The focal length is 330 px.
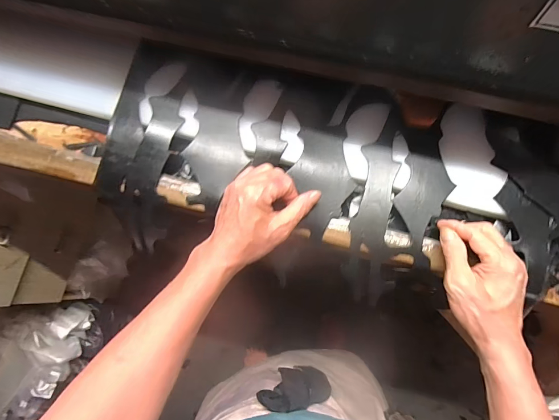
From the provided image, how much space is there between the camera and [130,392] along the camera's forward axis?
0.991ft

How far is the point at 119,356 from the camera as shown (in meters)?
0.315

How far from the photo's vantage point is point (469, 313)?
30.6 centimetres

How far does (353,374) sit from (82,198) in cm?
88.9

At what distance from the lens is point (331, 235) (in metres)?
0.390

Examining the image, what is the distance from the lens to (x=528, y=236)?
359 millimetres

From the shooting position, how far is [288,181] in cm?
36.0

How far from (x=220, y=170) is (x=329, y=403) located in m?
0.331

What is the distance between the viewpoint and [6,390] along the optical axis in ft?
3.498

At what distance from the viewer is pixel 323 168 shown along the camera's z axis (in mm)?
395

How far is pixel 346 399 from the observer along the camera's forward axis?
0.460 m

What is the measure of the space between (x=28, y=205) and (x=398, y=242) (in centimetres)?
86.7

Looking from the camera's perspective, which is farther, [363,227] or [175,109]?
[175,109]

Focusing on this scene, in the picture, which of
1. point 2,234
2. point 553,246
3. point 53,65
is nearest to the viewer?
point 553,246

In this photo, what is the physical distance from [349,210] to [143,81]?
0.320 metres

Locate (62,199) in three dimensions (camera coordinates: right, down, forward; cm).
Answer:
(-58.3, -2.9, 93.5)

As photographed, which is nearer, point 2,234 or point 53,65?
point 53,65

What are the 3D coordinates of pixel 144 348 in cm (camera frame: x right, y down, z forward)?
(-12.5, 12.9, 31.6)

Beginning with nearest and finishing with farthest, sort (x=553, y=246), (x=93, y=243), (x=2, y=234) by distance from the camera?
(x=553, y=246), (x=2, y=234), (x=93, y=243)

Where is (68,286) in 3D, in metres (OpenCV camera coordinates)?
(-0.662, 0.242, 1.090)

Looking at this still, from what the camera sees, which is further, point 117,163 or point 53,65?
point 53,65

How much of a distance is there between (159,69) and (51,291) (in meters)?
0.877

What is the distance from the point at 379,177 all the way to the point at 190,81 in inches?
10.89
